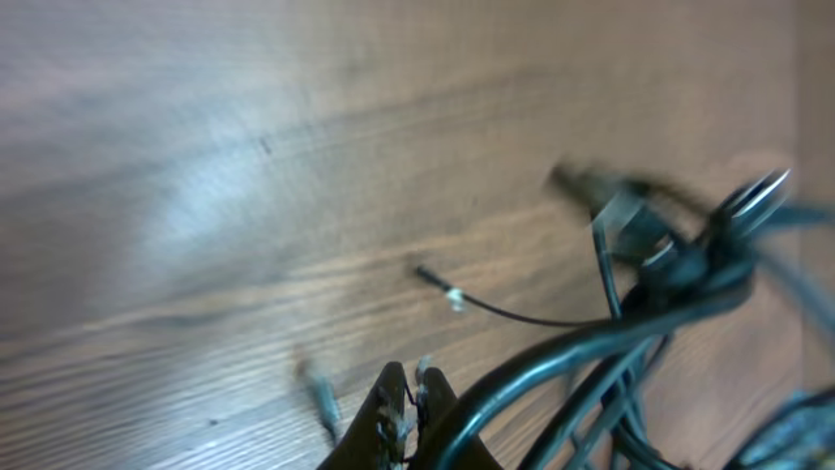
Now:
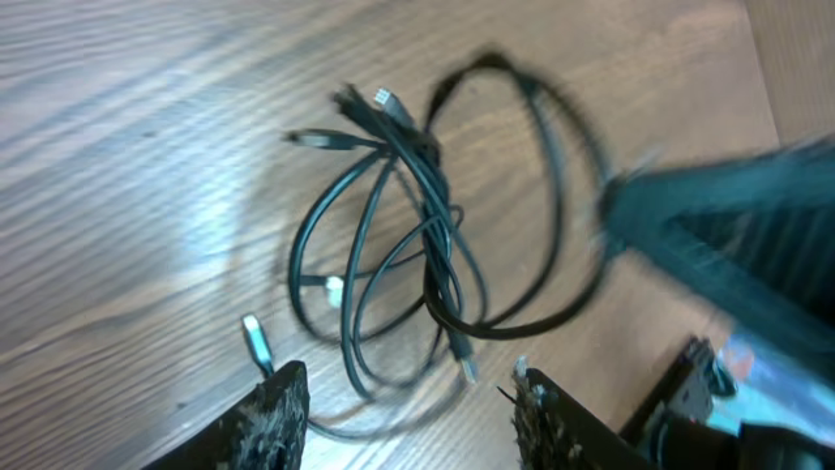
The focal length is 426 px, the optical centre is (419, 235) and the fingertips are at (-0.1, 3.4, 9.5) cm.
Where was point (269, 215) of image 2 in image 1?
[348, 252]
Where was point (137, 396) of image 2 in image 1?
[176, 402]
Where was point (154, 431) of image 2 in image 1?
[180, 443]
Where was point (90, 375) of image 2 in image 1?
[141, 370]
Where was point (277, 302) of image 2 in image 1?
[331, 338]
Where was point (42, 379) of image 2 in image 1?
[96, 363]
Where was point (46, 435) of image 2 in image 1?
[80, 422]
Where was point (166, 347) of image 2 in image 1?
[218, 359]
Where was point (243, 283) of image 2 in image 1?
[307, 313]
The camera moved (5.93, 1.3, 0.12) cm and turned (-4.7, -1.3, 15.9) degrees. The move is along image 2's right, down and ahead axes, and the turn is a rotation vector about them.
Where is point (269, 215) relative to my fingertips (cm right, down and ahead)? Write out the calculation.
Match in image 1: (348, 252)
Lens distortion: small
Without the rotation = (348, 252) rotated by (4.7, 1.3, -15.9) degrees = (360, 235)
Parallax in x = 360 - 269 = 91 px
Pixels from centre = 360 - 419 = -59 px
Depth = (focal length * move right - pixels from centre * move ahead) / parallax = (426 * 5.93 - (-59) * 0.12) / 91 = (2526.18 - (-7.08)) / 91 = 2533.26 / 91 = 27.8 cm
Right of the camera = (x - centre x) * depth / focal length = (269 - 419) * 27.8 / 426 = -9.8 cm
Down from the camera = (y - centre y) * depth / focal length = (215 - 235) * 27.8 / 426 = -1.3 cm
Offset = (right, down, depth) - fingertips = (-9.8, -1.3, 27.8) - (-0.1, 3.4, 9.5) = (-9.7, -4.7, 18.3) cm
Between the fingers? no
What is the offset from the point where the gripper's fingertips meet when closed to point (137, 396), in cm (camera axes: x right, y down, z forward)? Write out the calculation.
Match in image 1: (176, 402)
Lens distortion: small
Without the rotation = (176, 402) rotated by (4.7, 1.3, -15.9) degrees = (244, 417)
Parallax in x = 244 - 137 = 107 px
Pixels from centre = 244 - 419 = -175 px
Depth = (focal length * move right - pixels from centre * move ahead) / parallax = (426 * 5.93 - (-175) * 0.12) / 107 = (2526.18 - (-21)) / 107 = 2547.18 / 107 = 23.8 cm
Right of the camera ≈ -16.0 cm
Down from the camera ≈ 9.1 cm
Offset = (right, down, depth) - fingertips = (-16.0, 9.1, 23.8) - (-0.1, 3.4, 9.5) = (-15.9, 5.7, 14.3) cm
Between the fingers? no
